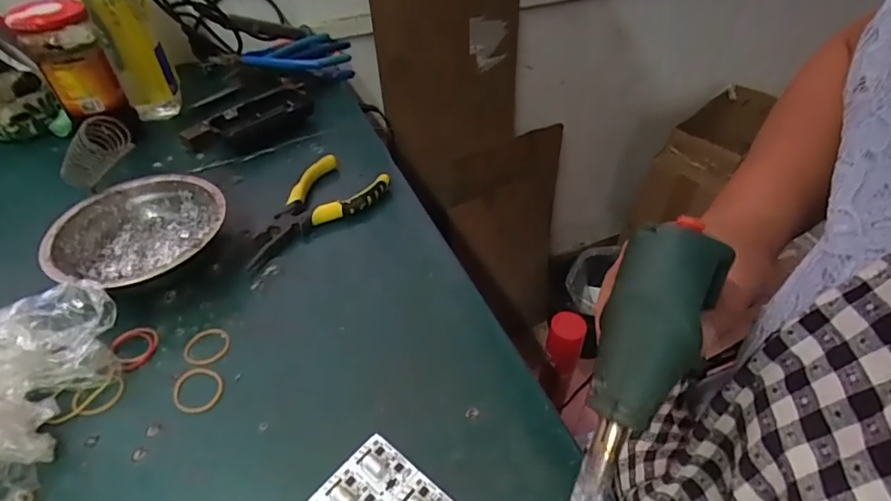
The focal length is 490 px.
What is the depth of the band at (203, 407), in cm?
31.7
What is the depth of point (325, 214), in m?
0.422
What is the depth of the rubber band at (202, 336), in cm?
34.1
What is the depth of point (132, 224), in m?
0.364
